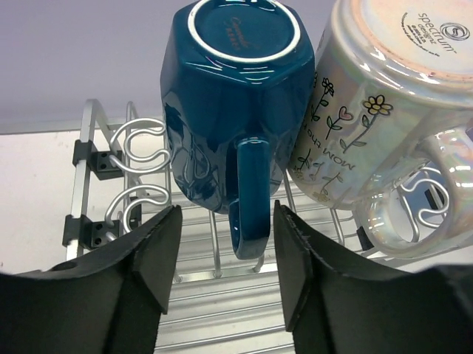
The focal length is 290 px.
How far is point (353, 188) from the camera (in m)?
0.174
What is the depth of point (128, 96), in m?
0.494
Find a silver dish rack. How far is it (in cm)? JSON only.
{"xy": [225, 307], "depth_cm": 39.3}
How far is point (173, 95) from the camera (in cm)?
12.2
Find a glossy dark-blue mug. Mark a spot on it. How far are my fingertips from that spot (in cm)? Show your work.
Where the fingertips would meet: pixel (225, 226), depth ≈ 14.8 cm
Glossy dark-blue mug: pixel (239, 66), depth ≈ 10.7 cm
Forward = object depth - fingertip depth = 10.7 - 14.8 = -4.1 cm
Right of the fingertips ≈ 0.7 cm
Down from the fingertips ≈ -6.6 cm
Total distance = √(forward² + right² + down²) = √((-4.1)² + 0.7² + (-6.6)²) = 7.8 cm
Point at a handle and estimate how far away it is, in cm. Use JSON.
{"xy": [250, 210], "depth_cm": 13.2}
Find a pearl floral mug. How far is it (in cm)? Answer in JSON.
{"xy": [389, 110], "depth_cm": 11.8}
